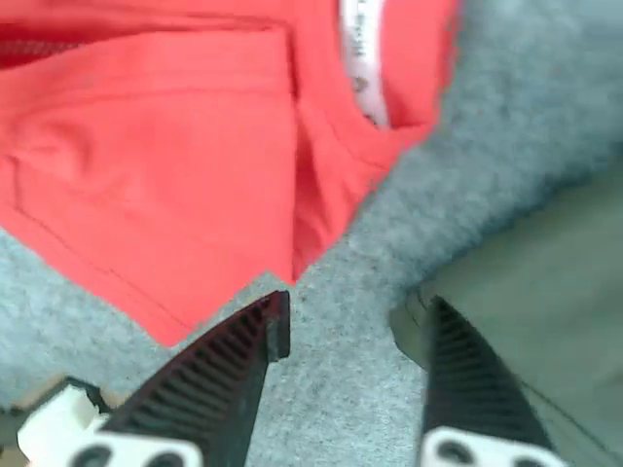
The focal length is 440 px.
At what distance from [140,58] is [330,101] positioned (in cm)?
6.8

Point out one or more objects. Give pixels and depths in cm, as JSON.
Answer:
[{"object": "dark olive shirt", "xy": [544, 264], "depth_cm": 16.4}, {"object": "grey table covering", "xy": [340, 388], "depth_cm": 23.8}]

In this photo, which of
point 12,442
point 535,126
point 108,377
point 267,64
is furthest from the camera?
point 12,442

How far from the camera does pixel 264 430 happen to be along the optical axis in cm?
26.1

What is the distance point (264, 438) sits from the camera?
0.870 ft

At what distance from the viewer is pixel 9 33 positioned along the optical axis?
153 millimetres

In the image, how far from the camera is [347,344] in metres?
0.22

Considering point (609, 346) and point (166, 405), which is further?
point (609, 346)

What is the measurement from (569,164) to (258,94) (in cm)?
11.6

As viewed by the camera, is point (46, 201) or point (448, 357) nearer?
point (448, 357)

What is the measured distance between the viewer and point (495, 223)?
179mm

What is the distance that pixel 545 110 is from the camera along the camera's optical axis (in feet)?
0.51

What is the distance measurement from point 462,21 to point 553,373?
147 mm

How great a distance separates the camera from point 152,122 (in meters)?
0.15

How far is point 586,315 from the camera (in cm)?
17.6

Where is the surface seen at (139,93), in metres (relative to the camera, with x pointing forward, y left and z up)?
(0.152, 0.063, 0.048)

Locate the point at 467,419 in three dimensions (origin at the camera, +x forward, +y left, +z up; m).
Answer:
(0.081, -0.027, -0.034)

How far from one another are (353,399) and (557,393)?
101 mm
